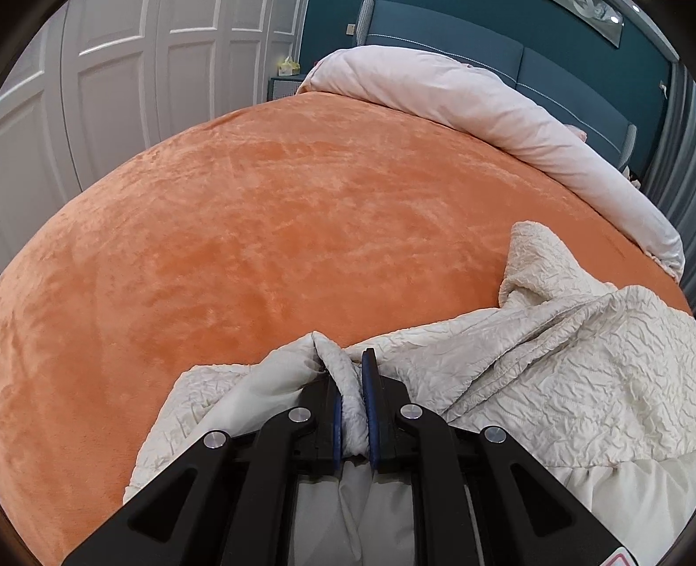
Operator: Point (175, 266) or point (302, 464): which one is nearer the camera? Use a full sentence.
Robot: Between point (175, 266) and point (302, 464), the one closer to the camera is point (302, 464).
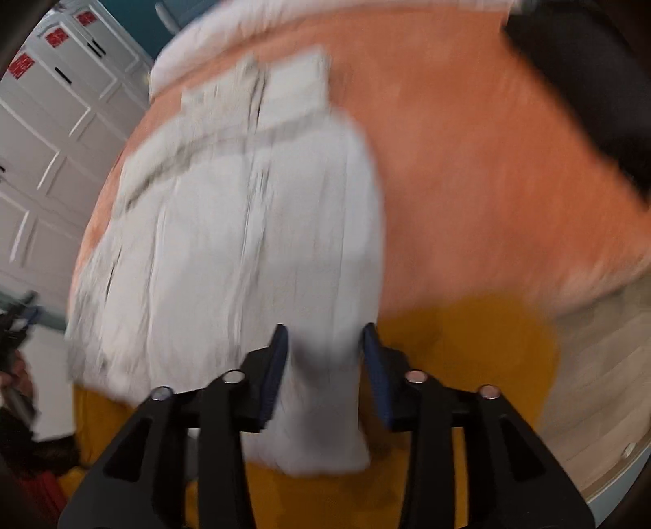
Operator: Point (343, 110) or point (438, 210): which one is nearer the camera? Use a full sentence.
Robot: Between point (343, 110) and point (438, 210), the one closer to the camera is point (438, 210).
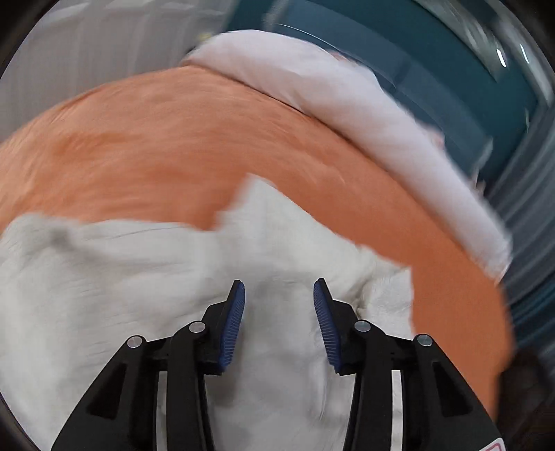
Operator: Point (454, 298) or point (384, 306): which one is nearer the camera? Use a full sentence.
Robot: Between point (454, 298) and point (384, 306), the one closer to the camera is point (384, 306).
